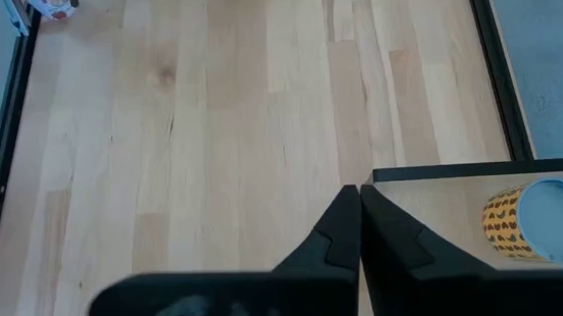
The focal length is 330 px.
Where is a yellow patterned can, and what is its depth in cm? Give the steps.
Location: (542, 216)
Edge pixels: (542, 179), (542, 260)
Size in the image = 260 − 179 = 81 px
Real size ≈ 5.9 cm
Distance from the camera = focal length × real size / size in the image = 330 × 5.9 / 81 = 24.0 cm
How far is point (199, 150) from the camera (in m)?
0.473
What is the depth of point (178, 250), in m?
0.432
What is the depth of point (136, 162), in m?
0.469
